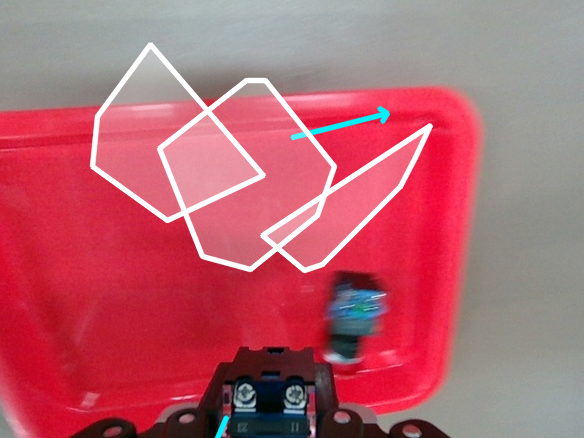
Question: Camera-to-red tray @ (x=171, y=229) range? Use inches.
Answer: 10.8 inches.

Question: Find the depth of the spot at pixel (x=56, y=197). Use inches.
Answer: 10.1 inches.

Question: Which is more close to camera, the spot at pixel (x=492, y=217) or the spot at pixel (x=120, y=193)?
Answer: The spot at pixel (x=120, y=193).

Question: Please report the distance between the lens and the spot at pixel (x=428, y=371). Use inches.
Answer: 12.8 inches.

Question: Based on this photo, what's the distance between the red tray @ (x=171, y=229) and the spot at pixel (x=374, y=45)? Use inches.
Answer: 7.0 inches.

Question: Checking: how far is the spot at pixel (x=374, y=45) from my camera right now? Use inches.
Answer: 9.9 inches.

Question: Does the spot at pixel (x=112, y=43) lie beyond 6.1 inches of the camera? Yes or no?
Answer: Yes.

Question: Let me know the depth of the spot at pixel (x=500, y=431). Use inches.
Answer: 16.3 inches.

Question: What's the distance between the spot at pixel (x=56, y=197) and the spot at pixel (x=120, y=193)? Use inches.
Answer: 1.5 inches.

